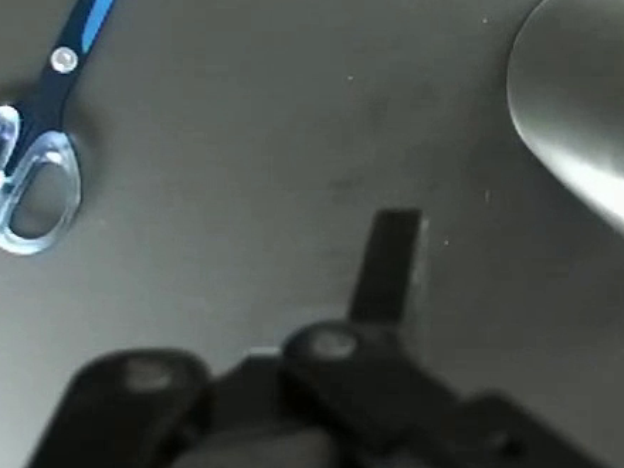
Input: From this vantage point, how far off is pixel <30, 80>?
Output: Roughly 476 millimetres
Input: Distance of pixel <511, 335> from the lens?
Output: Roughly 502 millimetres
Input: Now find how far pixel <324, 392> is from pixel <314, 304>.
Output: Roughly 389 millimetres
